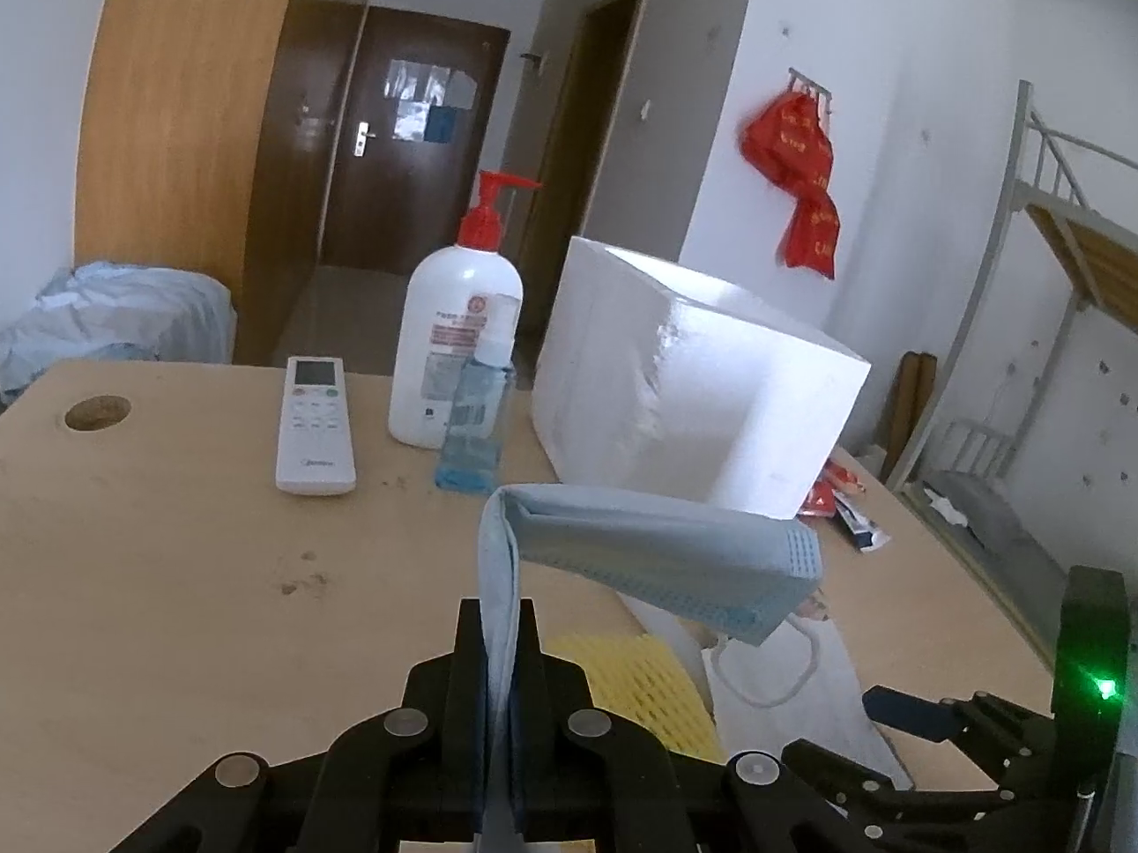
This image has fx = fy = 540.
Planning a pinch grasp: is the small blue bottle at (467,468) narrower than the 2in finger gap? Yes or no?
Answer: yes
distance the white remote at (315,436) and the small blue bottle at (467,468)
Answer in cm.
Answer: Straight line: 10.2cm.
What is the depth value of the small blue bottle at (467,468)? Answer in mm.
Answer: Somewhere near 350mm.
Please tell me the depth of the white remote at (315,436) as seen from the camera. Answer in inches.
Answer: 13.4in.
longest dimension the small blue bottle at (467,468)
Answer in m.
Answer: Maybe 0.128m.
